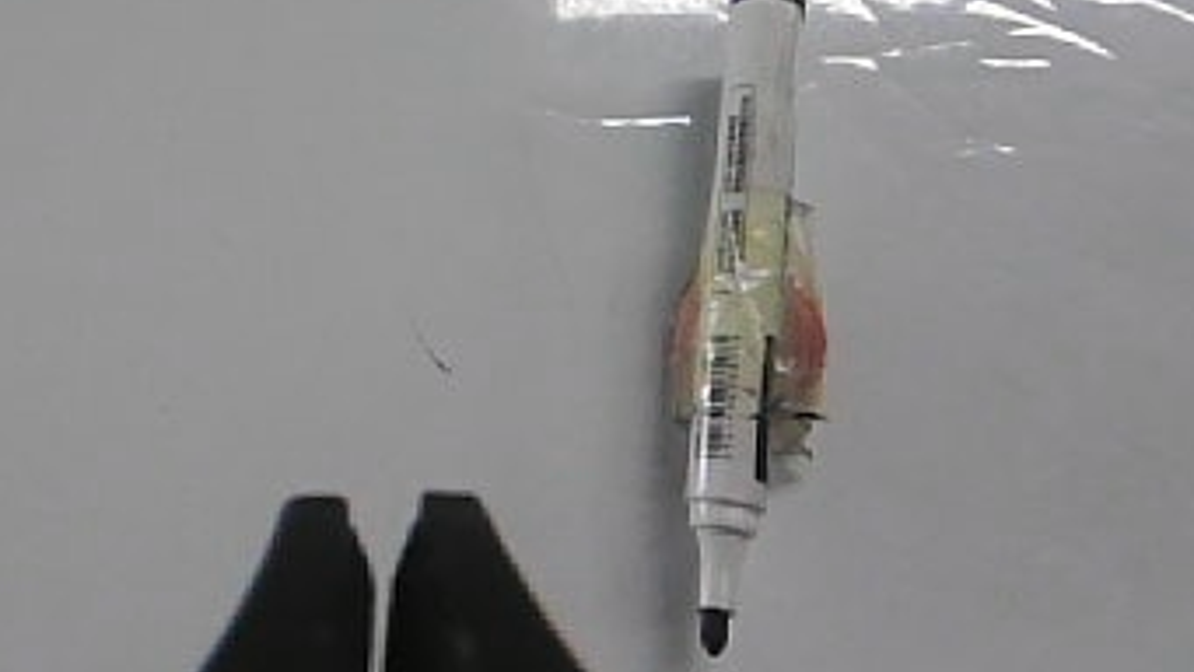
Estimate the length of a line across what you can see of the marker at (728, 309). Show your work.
Actual size ≈ 1.7 cm
Opposite edges: (695, 309), (786, 309)
Size in pixels = 786 - 695 = 91 px
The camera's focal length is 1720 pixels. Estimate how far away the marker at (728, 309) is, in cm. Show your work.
Depth = focal length * actual size / size in pixels = 1720 * 1.7 / 91 = 32.1 cm
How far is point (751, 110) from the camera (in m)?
0.34
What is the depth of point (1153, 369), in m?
0.35
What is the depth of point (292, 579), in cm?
10.0
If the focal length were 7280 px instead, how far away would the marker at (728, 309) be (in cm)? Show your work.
Depth = focal length * actual size / size in pixels = 7280 * 1.7 / 91 = 136.0 cm
